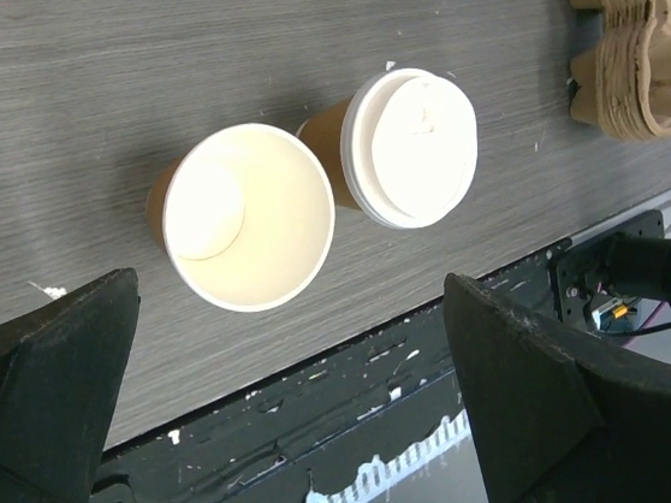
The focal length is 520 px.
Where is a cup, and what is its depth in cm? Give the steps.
Position in the image: (392, 141)
Edges: (362, 88), (444, 215)
Span in the image = √((444 - 362)² + (215 - 88)²) = 151 px
Actual span ≈ 8.5 cm
Depth = focal length × actual span / span in the image = 520 × 8.5 / 151 = 29.3 cm
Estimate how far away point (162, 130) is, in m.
0.31
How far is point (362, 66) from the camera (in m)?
0.38
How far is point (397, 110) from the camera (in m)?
0.27
